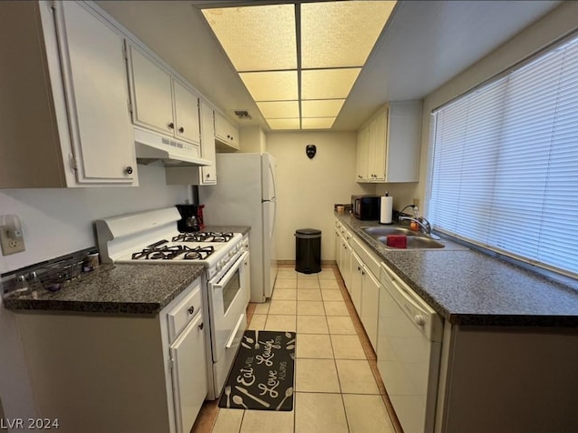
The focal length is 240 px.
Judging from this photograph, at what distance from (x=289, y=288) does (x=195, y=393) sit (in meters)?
1.98

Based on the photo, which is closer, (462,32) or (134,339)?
(134,339)

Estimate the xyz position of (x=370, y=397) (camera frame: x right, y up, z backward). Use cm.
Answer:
(55, -123, -162)

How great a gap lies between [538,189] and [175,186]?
9.05 ft

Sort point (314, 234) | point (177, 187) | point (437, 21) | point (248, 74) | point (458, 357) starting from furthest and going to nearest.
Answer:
point (314, 234) → point (177, 187) → point (248, 74) → point (437, 21) → point (458, 357)

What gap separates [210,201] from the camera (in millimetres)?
2789

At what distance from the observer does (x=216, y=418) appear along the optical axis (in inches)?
58.8

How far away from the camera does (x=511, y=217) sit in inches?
59.1

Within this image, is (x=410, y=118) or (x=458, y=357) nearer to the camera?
(x=458, y=357)

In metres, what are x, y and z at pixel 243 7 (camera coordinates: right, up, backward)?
(-0.22, 1.00, -1.14)

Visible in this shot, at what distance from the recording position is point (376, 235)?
2.47 m

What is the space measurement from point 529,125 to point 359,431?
6.67 ft

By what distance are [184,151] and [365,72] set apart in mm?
1537

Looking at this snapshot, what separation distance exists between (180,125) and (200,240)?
37.4 inches

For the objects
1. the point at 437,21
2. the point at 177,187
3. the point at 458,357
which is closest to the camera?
the point at 458,357

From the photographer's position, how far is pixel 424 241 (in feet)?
7.13

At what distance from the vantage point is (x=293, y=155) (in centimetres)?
401

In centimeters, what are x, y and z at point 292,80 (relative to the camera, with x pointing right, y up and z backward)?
(3, 111, -195)

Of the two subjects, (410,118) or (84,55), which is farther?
(410,118)

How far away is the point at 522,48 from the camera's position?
136 centimetres

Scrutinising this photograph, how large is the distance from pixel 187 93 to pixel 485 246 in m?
2.55

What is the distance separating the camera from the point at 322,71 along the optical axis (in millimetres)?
1802

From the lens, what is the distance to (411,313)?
3.84 feet
